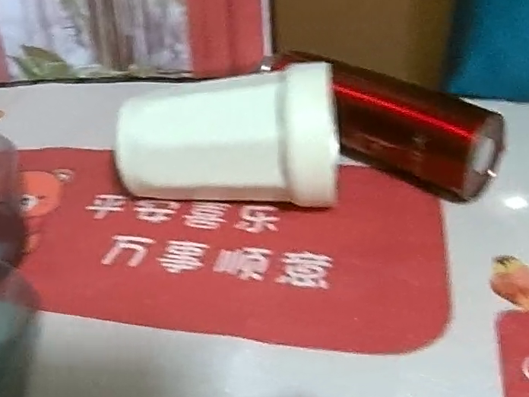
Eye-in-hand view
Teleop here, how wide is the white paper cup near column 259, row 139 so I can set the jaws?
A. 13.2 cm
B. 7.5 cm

B

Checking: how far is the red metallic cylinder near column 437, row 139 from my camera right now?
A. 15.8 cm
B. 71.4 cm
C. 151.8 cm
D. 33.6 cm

D

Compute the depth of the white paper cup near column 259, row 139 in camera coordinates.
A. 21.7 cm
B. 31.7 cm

B

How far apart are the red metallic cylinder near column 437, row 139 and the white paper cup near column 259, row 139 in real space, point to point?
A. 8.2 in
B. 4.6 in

B

